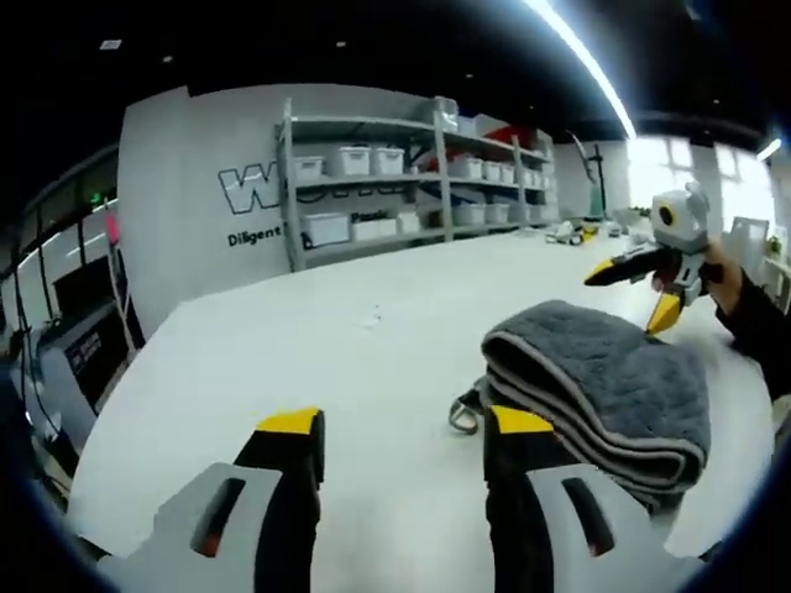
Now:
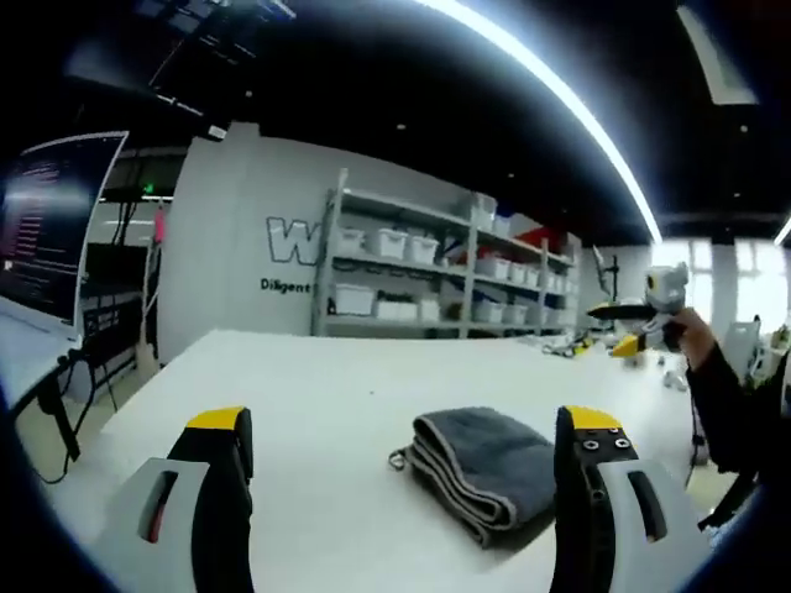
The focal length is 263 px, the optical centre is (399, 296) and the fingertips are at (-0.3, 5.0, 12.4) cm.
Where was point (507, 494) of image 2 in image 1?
[678, 434]
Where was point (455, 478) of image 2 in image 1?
[591, 429]
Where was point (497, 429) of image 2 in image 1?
[593, 329]
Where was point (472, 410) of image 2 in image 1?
[547, 307]
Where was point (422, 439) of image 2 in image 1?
[503, 371]
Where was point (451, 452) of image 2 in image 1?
[572, 385]
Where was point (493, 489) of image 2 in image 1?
[654, 432]
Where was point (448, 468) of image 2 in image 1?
[573, 414]
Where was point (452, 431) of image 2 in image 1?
[548, 346]
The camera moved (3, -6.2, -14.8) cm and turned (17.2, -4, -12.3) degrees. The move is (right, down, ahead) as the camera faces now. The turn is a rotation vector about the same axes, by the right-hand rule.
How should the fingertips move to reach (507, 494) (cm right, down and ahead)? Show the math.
In image 1: (678, 434)
Lens distortion: too large to triangulate
Estimated depth ≈ 17.0 cm
Right of the camera ≈ 9.6 cm
Down from the camera ≈ 17.8 cm
Offset = (right, down, depth) - fingertips = (9.6, 17.8, 17.0) - (-0.3, 5.0, 12.4) = (9.9, 12.8, 4.6) cm
Would closing now pinch that exact spot? no
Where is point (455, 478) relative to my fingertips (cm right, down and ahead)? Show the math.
In image 1: (591, 429)
Lens distortion: too large to triangulate
Estimated depth ≈ 21.4 cm
Right of the camera ≈ 5.6 cm
Down from the camera ≈ 18.5 cm
Offset = (right, down, depth) - fingertips = (5.6, 18.5, 21.4) - (-0.3, 5.0, 12.4) = (5.9, 13.5, 9.0) cm
Would closing now pinch that exact spot? no
